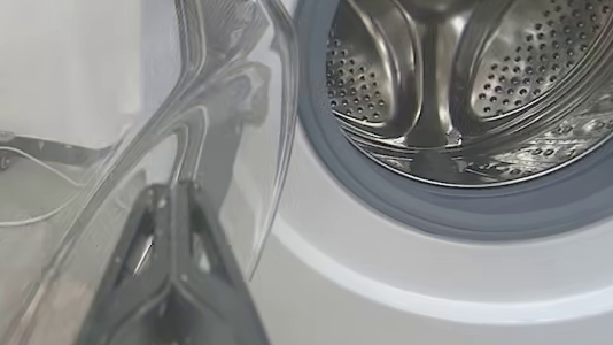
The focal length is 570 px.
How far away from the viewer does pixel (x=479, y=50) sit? Around 872 millimeters.
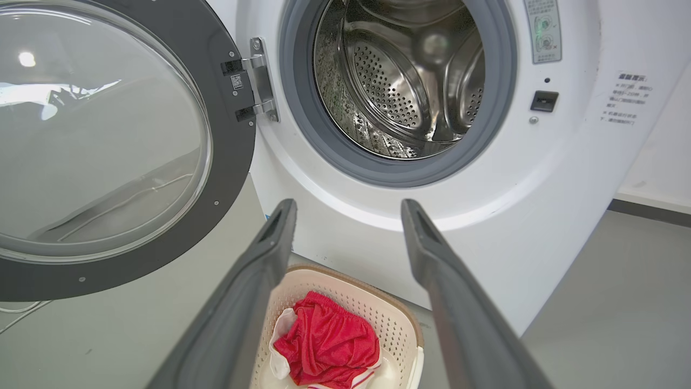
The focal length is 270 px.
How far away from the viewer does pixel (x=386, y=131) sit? Around 788 millimeters.
